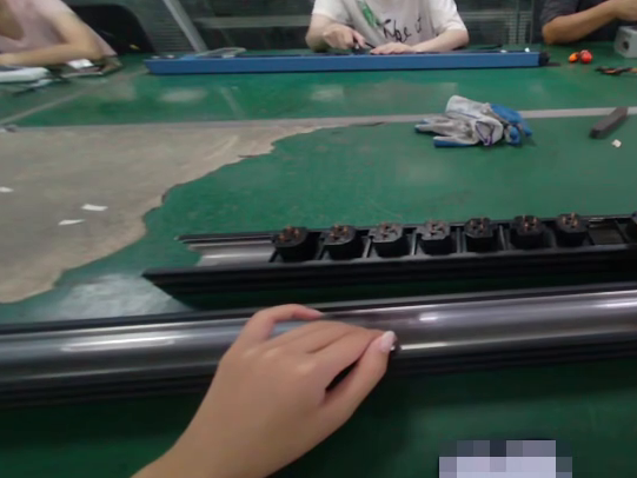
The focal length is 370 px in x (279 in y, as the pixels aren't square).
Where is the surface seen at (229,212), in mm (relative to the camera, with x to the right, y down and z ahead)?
(-97, -46, 554)

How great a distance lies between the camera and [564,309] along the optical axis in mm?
259

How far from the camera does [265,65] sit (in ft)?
3.738

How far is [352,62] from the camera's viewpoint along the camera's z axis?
3.487 ft

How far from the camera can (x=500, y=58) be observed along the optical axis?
88.1 cm

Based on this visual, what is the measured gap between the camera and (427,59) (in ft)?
3.212

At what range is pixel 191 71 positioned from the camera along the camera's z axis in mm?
1237

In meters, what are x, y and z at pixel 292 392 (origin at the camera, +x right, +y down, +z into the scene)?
(-0.009, 0.106, 0.225)

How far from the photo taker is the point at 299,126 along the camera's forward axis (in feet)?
2.591

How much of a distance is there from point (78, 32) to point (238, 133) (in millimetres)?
1121

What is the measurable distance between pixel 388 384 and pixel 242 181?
0.447 metres

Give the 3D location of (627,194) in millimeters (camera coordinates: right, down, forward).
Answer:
(358, -68, 343)

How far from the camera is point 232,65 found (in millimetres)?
1178

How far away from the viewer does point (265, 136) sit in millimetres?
769
